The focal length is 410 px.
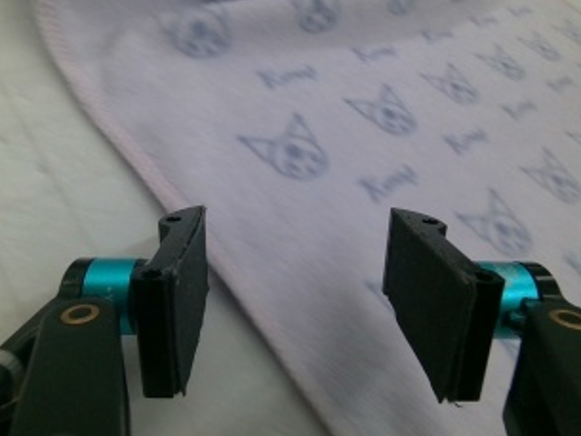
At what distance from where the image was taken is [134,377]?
0.272ft

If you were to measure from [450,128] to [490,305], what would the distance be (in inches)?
5.01

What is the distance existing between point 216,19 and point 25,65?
0.220ft

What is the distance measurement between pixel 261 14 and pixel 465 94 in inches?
4.10

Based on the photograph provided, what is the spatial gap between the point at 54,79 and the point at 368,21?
0.443ft

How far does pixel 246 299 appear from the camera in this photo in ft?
0.36

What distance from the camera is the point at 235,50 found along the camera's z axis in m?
0.15

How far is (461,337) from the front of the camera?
0.07 metres

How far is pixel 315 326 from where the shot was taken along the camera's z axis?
11.3 centimetres

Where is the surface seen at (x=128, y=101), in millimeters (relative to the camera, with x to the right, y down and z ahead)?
(-53, -38, 131)

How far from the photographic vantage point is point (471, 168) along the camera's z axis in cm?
17.2

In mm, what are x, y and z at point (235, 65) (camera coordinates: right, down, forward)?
(-20, -56, 150)

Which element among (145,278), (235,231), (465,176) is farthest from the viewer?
(465,176)

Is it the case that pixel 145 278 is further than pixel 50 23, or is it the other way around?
pixel 50 23

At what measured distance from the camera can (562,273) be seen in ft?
0.50

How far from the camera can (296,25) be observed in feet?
0.55

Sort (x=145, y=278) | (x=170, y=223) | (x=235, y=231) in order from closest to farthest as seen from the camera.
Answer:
(x=145, y=278) < (x=170, y=223) < (x=235, y=231)

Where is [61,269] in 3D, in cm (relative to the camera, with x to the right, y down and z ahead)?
(-5.6, 1.2, 9.6)

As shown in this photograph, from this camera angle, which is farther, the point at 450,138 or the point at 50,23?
the point at 450,138

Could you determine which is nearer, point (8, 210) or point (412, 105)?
point (8, 210)

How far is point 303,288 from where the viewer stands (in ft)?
0.39

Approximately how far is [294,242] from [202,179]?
3.4cm

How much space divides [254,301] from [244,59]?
93mm
